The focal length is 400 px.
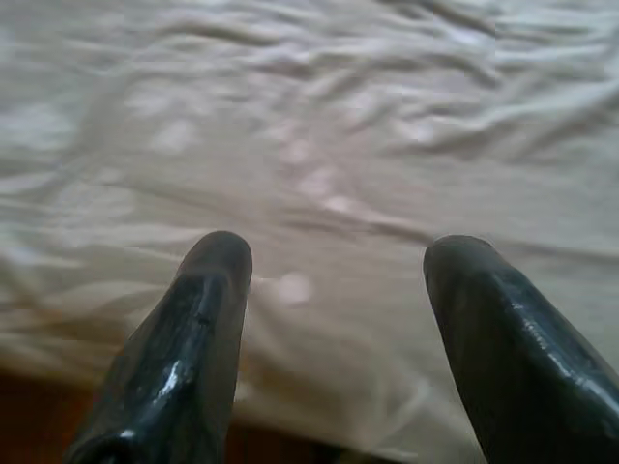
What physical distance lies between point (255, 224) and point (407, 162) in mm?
116

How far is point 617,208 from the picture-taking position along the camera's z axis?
0.27m

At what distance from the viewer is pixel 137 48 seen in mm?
304

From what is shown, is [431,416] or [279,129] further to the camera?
[279,129]

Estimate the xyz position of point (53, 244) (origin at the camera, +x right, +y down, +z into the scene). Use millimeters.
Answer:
(-168, 11, 252)

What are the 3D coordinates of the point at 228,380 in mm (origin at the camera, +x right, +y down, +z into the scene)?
(-16, 29, 74)

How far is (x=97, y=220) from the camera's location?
0.843ft

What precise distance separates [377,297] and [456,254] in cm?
16.2

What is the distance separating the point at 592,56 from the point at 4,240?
0.46m

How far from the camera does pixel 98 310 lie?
245 mm

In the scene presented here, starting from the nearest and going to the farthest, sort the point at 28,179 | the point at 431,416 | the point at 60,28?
the point at 431,416, the point at 28,179, the point at 60,28

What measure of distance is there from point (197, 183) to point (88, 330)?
0.12 metres

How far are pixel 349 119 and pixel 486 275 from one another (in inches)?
9.18

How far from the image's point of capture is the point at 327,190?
26.8cm

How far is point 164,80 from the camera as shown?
0.29m

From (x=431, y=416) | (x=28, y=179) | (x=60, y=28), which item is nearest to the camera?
(x=431, y=416)

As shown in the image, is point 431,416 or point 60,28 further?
point 60,28

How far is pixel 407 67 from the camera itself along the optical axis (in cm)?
30.7

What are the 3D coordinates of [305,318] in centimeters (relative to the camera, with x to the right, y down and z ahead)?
(-0.4, 5.6, 24.0)

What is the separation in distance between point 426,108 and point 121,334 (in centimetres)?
26.5

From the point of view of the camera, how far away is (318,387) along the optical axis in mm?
238

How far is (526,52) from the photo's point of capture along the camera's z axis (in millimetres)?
316

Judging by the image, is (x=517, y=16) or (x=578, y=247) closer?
(x=578, y=247)
